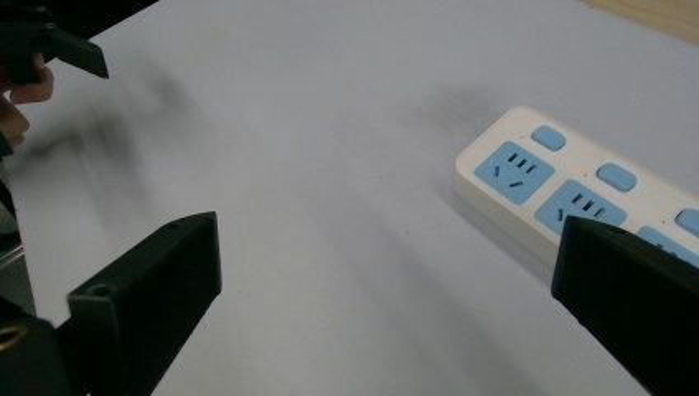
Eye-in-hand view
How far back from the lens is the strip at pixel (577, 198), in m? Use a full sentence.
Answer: In this image, the depth of the strip at pixel (577, 198) is roughly 0.197 metres.
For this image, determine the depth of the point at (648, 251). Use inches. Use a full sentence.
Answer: The range from the camera to the point at (648, 251) is 2.8 inches.
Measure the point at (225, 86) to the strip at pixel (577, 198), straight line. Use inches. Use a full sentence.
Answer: From the point at (225, 86) to the strip at pixel (577, 198) it is 12.2 inches.
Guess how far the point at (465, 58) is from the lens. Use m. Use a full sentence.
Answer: The point at (465, 58) has a depth from the camera of 0.302 metres.
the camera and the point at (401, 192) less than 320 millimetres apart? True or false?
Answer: true
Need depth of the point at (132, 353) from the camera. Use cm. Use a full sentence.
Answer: The camera is separated from the point at (132, 353) by 6.1 centimetres.
